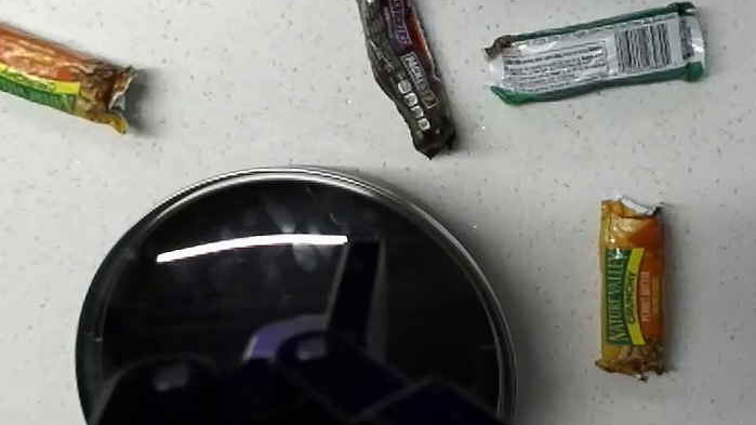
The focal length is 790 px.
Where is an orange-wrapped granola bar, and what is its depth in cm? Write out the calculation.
Pixel: (35, 69)
Edges: (28, 100), (48, 40)
Size in pixels = √((48 − 28)² + (100 − 40)²) = 63 px
Physical size ≈ 4.0 cm
Distance = focal length × physical size ÷ size in pixels = 790 × 4.0 ÷ 63 = 50.2 cm
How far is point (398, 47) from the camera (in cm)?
48.3
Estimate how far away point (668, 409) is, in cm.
54.9
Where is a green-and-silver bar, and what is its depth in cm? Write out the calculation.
Pixel: (598, 55)
Edges: (489, 68), (705, 38)
Size in pixels = √((705 − 489)² + (68 − 38)²) = 218 px
Physical size ≈ 13.2 cm
Distance = focal length × physical size ÷ size in pixels = 790 × 13.2 ÷ 218 = 47.8 cm
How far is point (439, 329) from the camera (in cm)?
54.3
